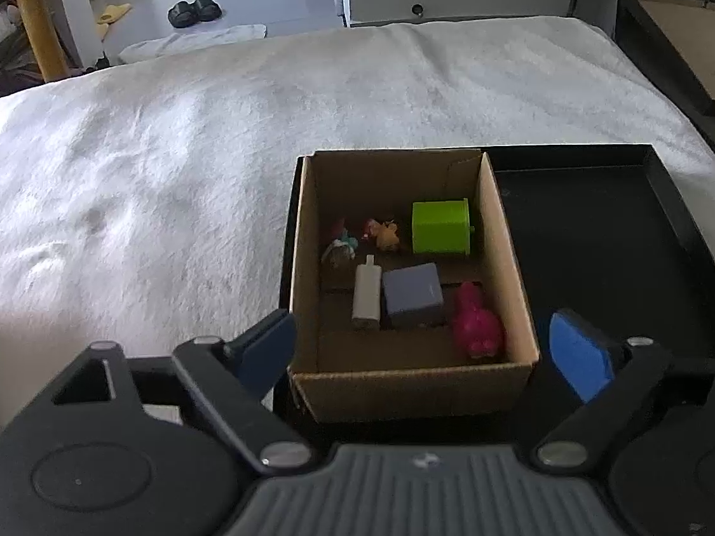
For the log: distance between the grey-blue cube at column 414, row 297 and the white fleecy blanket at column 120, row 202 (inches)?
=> I get 14.6 in.
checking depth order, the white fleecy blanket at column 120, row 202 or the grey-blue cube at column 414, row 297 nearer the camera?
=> the grey-blue cube
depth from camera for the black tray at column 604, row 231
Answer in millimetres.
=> 456 mm, roughly.
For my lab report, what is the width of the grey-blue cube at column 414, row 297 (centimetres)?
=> Roughly 4.3 cm.
